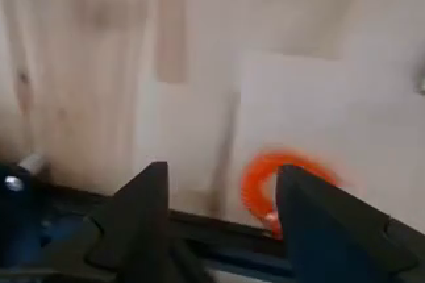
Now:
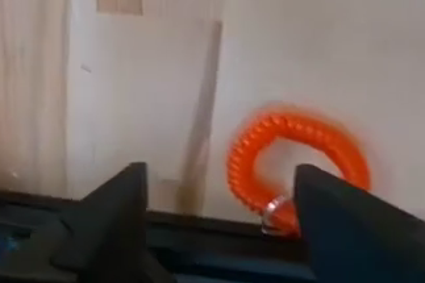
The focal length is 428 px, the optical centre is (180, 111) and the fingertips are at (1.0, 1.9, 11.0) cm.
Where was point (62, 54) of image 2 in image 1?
[131, 106]
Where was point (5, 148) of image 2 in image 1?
[91, 163]
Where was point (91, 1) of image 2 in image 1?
[150, 74]
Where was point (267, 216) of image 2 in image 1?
[267, 224]
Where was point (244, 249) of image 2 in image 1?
[251, 246]
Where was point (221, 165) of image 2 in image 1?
[236, 185]
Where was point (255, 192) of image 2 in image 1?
[259, 206]
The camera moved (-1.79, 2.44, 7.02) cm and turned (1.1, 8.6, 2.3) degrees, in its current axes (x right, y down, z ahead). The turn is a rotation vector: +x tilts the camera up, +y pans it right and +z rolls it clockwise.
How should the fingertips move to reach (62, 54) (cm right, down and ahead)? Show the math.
In image 1: (131, 106)
Lens distortion: small
Without the rotation = (131, 106) rotated by (-1.1, -8.6, -2.3) degrees = (64, 118)
Shift in y = 118 - 54 = 64 px
Pixels from centre = 118 - 111 = 7 px
Depth = (focal length · move down - pixels from centre · move ahead) / shift = (428 · 2.44 - 7 · 7.02) / 64 = (1044.32 - 49.14) / 64 = 995.18 / 64 = 15.5 cm
Right of the camera = (x - centre x) · depth / focal length = (62 - 180) · 15.5 / 428 = -4.3 cm
Down from the camera = (y - centre y) · depth / focal length = (54 - 111) · 15.5 / 428 = -2.1 cm
From the fingertips = (right, down, depth) - fingertips = (-4.3, -2.1, 15.5) - (1.0, 1.9, 11.0) = (-5.3, -4.0, 4.5) cm
If I closed now, would that point be between the fingertips? no
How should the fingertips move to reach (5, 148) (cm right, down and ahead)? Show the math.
In image 1: (91, 163)
Lens distortion: small
Without the rotation = (91, 163) rotated by (-1.1, -8.6, -2.3) degrees = (23, 179)
Shift in y = 179 - 148 = 31 px
Pixels from centre = 179 - 111 = 68 px
Depth = (focal length · move down - pixels from centre · move ahead) / shift = (428 · 2.44 - 68 · 7.02) / 31 = (1044.32 - 477.36) / 31 = 566.96 / 31 = 18.3 cm
Right of the camera = (x - centre x) · depth / focal length = (5 - 180) · 18.3 / 428 = -7.5 cm
Down from the camera = (y - centre y) · depth / focal length = (148 - 111) · 18.3 / 428 = 1.6 cm
From the fingertips = (right, down, depth) - fingertips = (-7.5, 1.6, 18.3) - (1.0, 1.9, 11.0) = (-8.5, -0.3, 7.3) cm
If I closed now, would that point be between the fingertips? no
